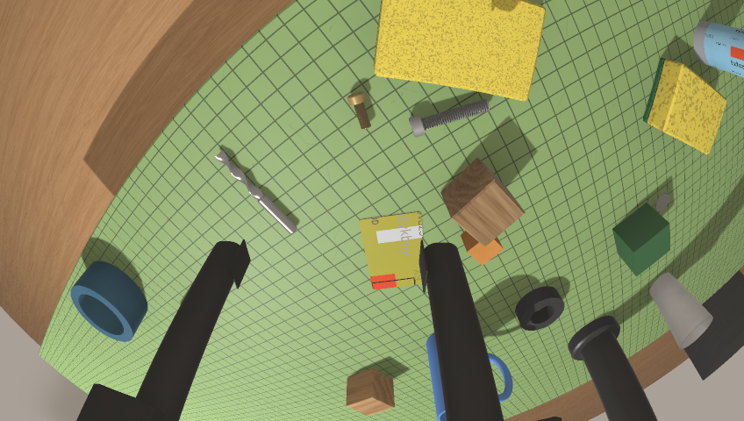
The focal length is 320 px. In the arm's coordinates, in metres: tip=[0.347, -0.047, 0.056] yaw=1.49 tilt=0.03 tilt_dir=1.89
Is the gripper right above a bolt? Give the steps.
Bolt: at (360, 109)
Where the gripper would land: (348, 134)
Offset right in the picture ≈ 0.009 m
Offset up in the picture ≈ 0.021 m
Picture right, in the arm's axes = (cos(yaw), sin(yaw)) = (cos(1.49), sin(1.49)) = (0.081, 0.997)
Picture up, in the arm's axes = (-sin(yaw), cos(yaw)) = (-0.997, 0.081)
Move = offset right × picture right + offset up × picture up = 0.009 × (0.081, 0.997) + 0.021 × (-0.997, 0.081) = (-0.020, 0.011) m
Target = tip + move = (0.347, -0.047) + (-0.020, 0.011) = (0.327, -0.036) m
Length of the move = √((-0.020)² + 0.011²) = 0.023 m
Lined up (within 0.02 m)? 0.023 ≥ 0.02, so no
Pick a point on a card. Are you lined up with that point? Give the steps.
Card: at (393, 249)
Where the gripper would land: (348, 134)
Offset right in the picture ≈ 0.035 m
Offset up in the picture ≈ -0.110 m
Picture right, in the arm's axes = (cos(yaw), sin(yaw)) = (cos(1.49), sin(1.49)) = (0.081, 0.997)
Picture up, in the arm's axes = (-sin(yaw), cos(yaw)) = (-0.997, 0.081)
Move = offset right × picture right + offset up × picture up = 0.035 × (0.081, 0.997) + (-0.110) × (-0.997, 0.081) = (0.113, 0.026) m
Target = tip + move = (0.347, -0.047) + (0.113, 0.026) = (0.460, -0.021) m
Length of the move = √(0.113² + 0.026²) = 0.116 m
Lined up (within 0.02 m)? 0.116 ≥ 0.02, so no
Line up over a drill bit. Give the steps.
Drill bit: at (258, 195)
Where the gripper would land: (348, 134)
Offset right in the picture ≈ -0.077 m
Offset up in the picture ≈ -0.047 m
Picture right, in the arm's axes = (cos(yaw), sin(yaw)) = (cos(1.49), sin(1.49)) = (0.081, 0.997)
Picture up, in the arm's axes = (-sin(yaw), cos(yaw)) = (-0.997, 0.081)
Move = offset right × picture right + offset up × picture up = -0.077 × (0.081, 0.997) + (-0.047) × (-0.997, 0.081) = (0.041, -0.081) m
Target = tip + move = (0.347, -0.047) + (0.041, -0.081) = (0.388, -0.128) m
Length of the move = √(0.041² + (-0.081)²) = 0.091 m
Lined up before the move (within 0.02 m)? 0.091 ≥ 0.02, so no
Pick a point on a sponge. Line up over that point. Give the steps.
Sponge: at (461, 44)
Where the gripper would land: (348, 134)
Offset right in the picture ≈ 0.071 m
Offset up in the picture ≈ 0.070 m
Picture right, in the arm's axes = (cos(yaw), sin(yaw)) = (cos(1.49), sin(1.49)) = (0.081, 0.997)
Picture up, in the arm's axes = (-sin(yaw), cos(yaw)) = (-0.997, 0.081)
Move = offset right × picture right + offset up × picture up = 0.071 × (0.081, 0.997) + 0.070 × (-0.997, 0.081) = (-0.064, 0.076) m
Target = tip + move = (0.347, -0.047) + (-0.064, 0.076) = (0.283, 0.029) m
Length of the move = √((-0.064)² + 0.076²) = 0.099 m
Lined up before the move (within 0.02 m)? 0.099 ≥ 0.02, so no
